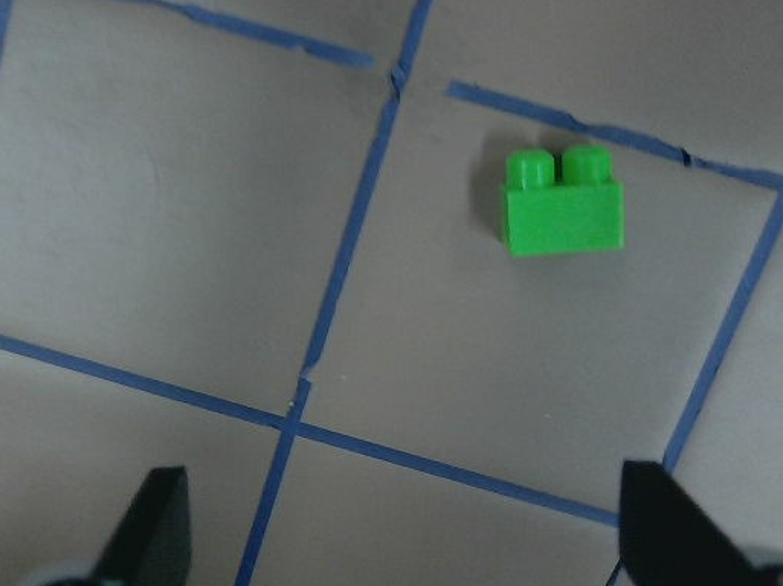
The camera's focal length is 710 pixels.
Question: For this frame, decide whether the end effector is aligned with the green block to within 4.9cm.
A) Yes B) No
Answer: B) No

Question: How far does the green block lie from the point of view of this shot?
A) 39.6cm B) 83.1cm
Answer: A) 39.6cm

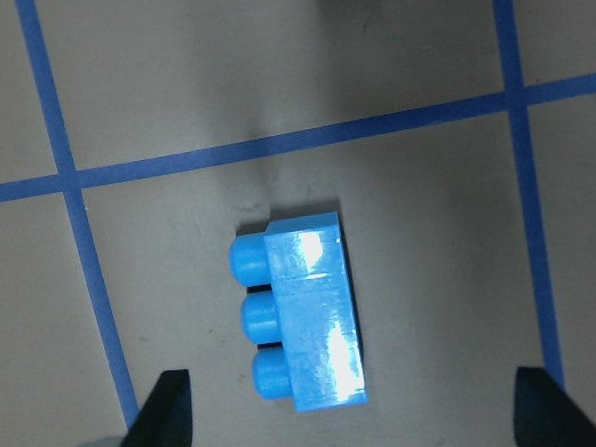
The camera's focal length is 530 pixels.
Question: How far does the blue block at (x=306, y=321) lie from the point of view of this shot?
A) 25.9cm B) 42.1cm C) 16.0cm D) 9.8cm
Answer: A) 25.9cm

